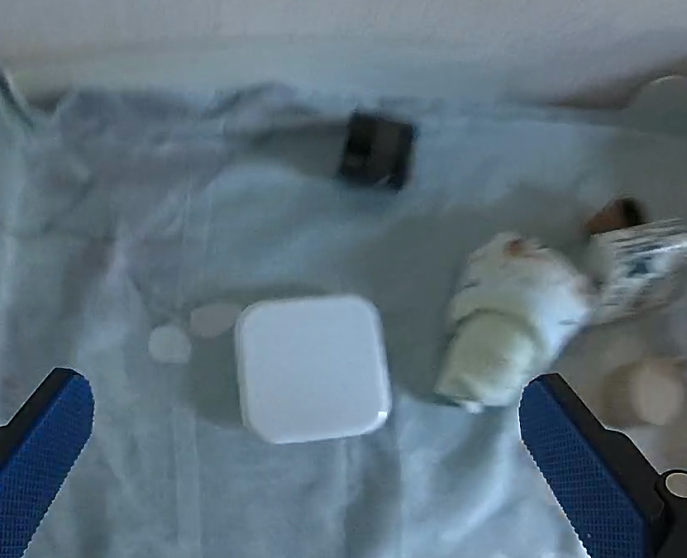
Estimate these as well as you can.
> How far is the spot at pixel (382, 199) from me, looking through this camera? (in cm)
21.8 cm.
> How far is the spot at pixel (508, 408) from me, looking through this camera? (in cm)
19.1 cm.
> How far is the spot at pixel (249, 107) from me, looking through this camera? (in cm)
22.2 cm.
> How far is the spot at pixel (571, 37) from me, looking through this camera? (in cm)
19.3 cm.
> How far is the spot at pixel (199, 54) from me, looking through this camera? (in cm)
20.5 cm.
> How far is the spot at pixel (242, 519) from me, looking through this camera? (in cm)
16.7 cm.
